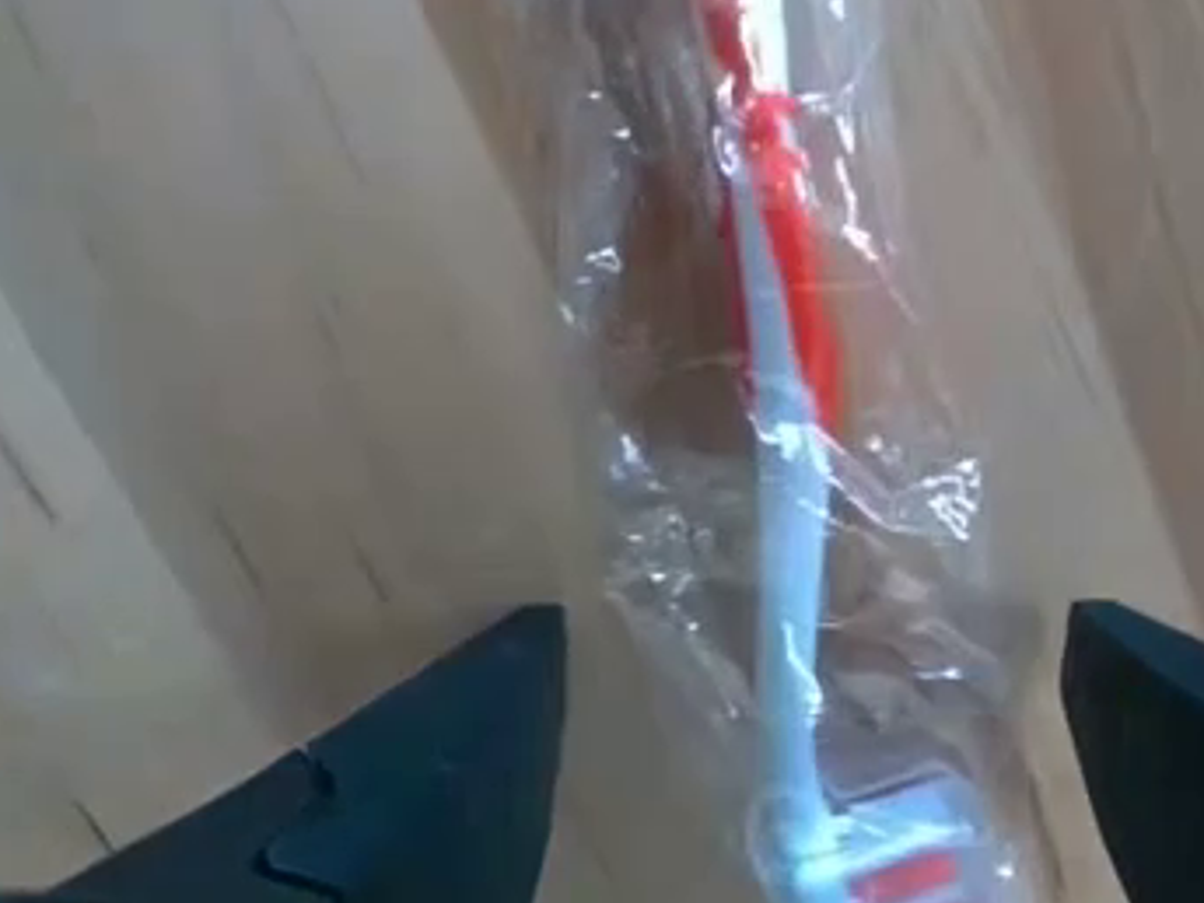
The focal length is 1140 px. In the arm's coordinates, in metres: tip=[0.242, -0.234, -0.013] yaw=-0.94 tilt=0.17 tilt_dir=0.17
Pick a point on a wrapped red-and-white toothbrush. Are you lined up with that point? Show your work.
Wrapped red-and-white toothbrush: pixel (775, 484)
Going straight down, the gripper lands at: (837, 640)
Gap right in the image ≈ -0.007 m
Gap up in the image ≈ 0.018 m
Image right, in the arm's axes = (cos(yaw), sin(yaw)) = (cos(-0.94), sin(-0.94)) = (0.590, -0.808)
Image up, in the arm's axes = (-sin(yaw), cos(yaw)) = (0.808, 0.590)
Move = gap right * image right + gap up * image up = -0.007 * (0.590, -0.808) + 0.018 * (0.808, 0.590) = (0.010, 0.016) m
Target = tip + move = (0.242, -0.234) + (0.010, 0.016) = (0.252, -0.218) m
Length of the move = sqrt(0.010^2 + 0.016^2) = 0.019 m
Lined up (within 0.02 m)? 0.019 < 0.02, so yes
